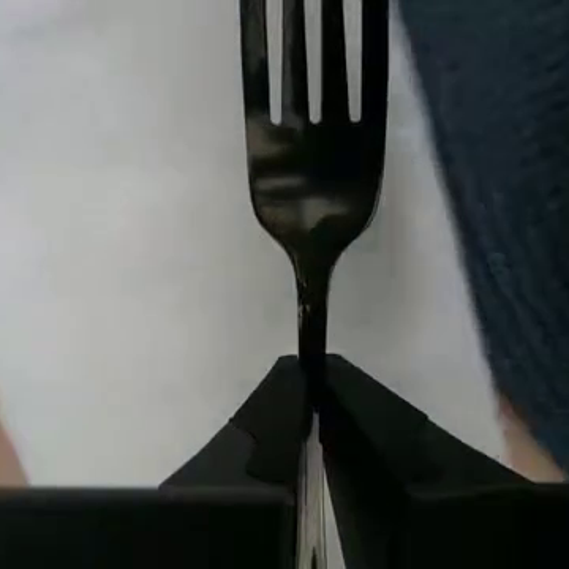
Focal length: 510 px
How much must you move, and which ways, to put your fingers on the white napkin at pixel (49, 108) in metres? 0.064 metres left, 0.055 metres up, 0.039 metres forward
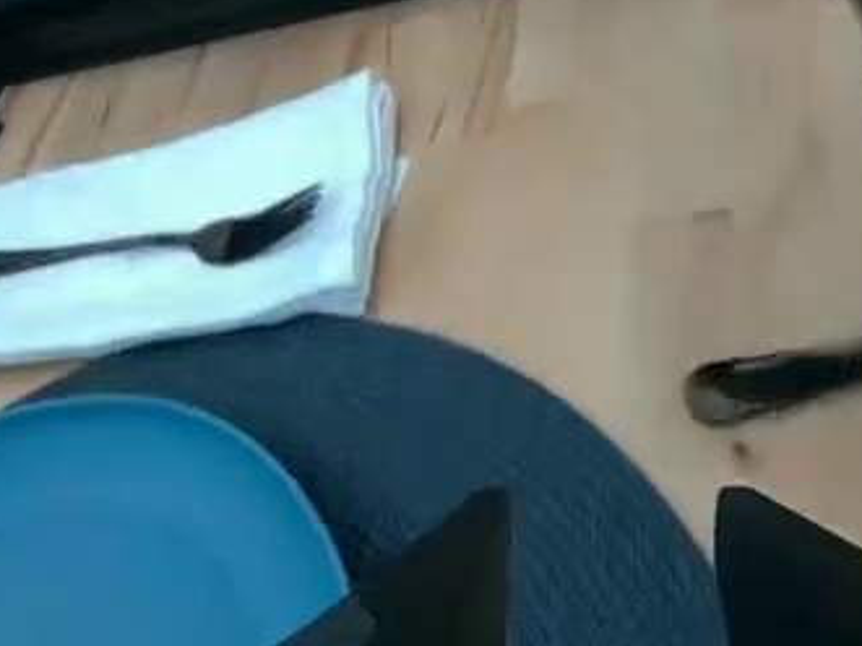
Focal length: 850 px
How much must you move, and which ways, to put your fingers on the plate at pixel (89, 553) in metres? 0.160 metres left, 0.102 metres down, 0.150 metres forward
